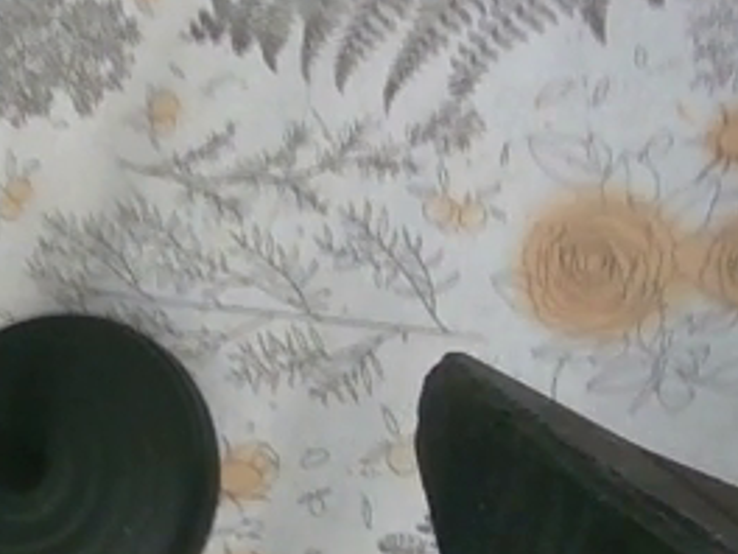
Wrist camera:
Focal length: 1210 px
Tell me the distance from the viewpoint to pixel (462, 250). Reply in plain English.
The estimated depth of pixel (462, 250) from the camera is 377 millimeters.

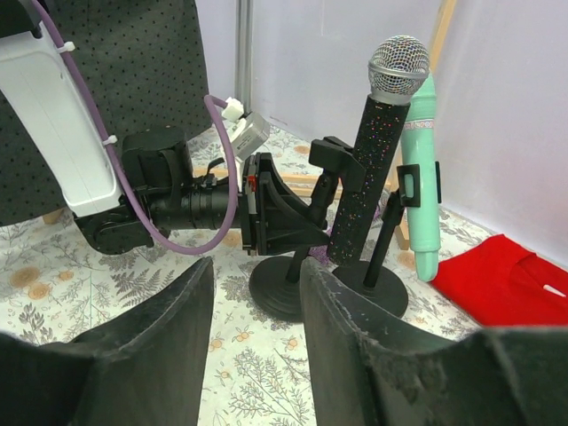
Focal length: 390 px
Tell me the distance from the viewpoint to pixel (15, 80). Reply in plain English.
The estimated depth of pixel (15, 80) from the camera is 298 millimeters.

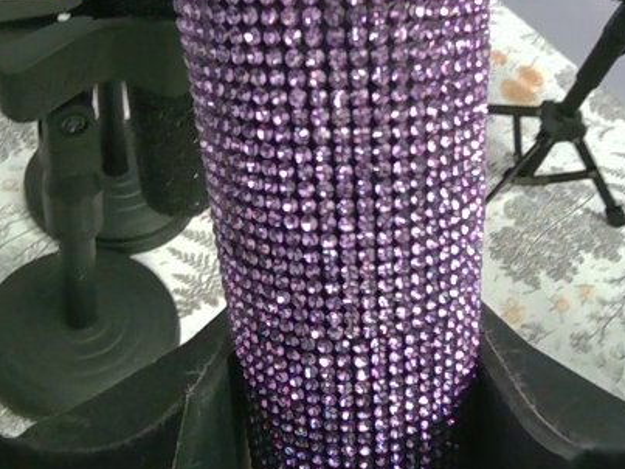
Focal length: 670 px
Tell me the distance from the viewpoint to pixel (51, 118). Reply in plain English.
The estimated depth of pixel (51, 118) from the camera is 258 millimeters.

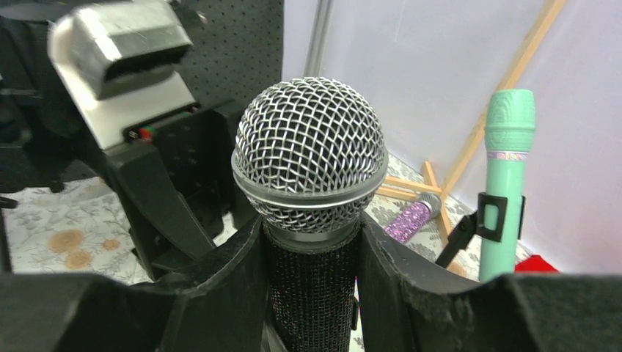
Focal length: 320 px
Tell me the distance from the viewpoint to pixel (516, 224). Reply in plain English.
The estimated depth of pixel (516, 224) from the camera is 315 millimeters.

